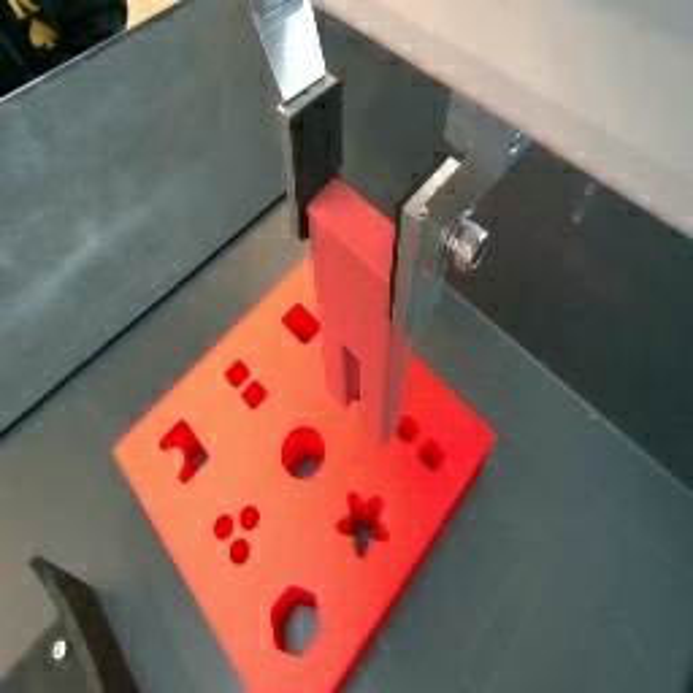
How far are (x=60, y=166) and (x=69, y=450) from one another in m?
0.227

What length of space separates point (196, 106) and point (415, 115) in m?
0.270

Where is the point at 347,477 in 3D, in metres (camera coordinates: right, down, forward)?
(0.007, 0.078, 0.332)

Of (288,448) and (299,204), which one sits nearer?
(299,204)

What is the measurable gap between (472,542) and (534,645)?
6.9 cm

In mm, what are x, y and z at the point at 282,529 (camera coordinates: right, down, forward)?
(-42, 103, 317)

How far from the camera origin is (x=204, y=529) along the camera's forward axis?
32.0 centimetres

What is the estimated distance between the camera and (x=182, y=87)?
0.503 meters

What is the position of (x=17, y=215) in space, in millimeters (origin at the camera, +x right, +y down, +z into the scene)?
(-330, -101, 430)

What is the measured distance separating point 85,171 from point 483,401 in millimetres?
458

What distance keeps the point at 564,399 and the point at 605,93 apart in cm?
39.5

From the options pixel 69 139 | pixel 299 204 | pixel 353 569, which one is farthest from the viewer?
pixel 69 139

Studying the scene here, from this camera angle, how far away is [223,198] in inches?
20.48

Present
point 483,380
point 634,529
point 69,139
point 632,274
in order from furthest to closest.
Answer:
point 69,139
point 483,380
point 634,529
point 632,274

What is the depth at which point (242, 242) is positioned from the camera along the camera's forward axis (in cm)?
52.2

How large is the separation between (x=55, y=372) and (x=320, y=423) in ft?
0.968

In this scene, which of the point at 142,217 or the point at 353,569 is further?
the point at 142,217

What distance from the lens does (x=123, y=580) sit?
354 millimetres

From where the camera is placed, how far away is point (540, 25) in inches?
2.52

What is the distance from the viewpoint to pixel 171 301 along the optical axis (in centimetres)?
48.6

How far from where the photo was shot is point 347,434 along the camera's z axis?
1.144ft

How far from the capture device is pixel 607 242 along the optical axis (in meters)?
0.330

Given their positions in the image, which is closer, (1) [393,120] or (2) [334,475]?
(2) [334,475]
